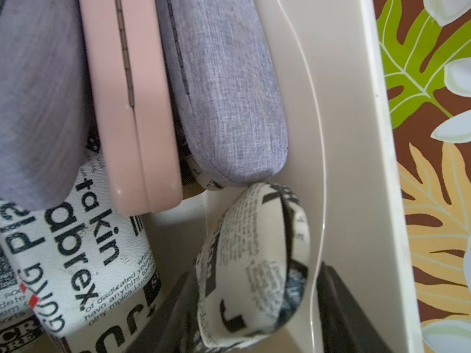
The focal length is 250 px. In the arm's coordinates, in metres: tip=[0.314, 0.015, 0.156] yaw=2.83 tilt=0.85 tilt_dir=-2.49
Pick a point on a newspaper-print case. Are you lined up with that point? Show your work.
Newspaper-print case: pixel (252, 249)
Going straight down, the gripper lands at: (252, 285)
Error right in the picture ~ -0.003 m
Error up in the picture ~ 0.014 m
Picture right, in the arm's axes = (cos(yaw), sin(yaw)) = (cos(2.83), sin(2.83)) = (-0.952, 0.307)
Picture up, in the arm's axes = (-sin(yaw), cos(yaw)) = (-0.307, -0.952)
Move = error right * picture right + error up * picture up = -0.003 * (-0.952, 0.307) + 0.014 * (-0.307, -0.952) = (-0.001, -0.014) m
New position = tip + move = (0.314, 0.015) + (-0.001, -0.014) = (0.313, 0.001) m
Distance to move = sqrt((-0.001)**2 + (-0.014)**2) = 0.014 m
Lined up (within 0.02 m)? 0.014 < 0.02, so yes
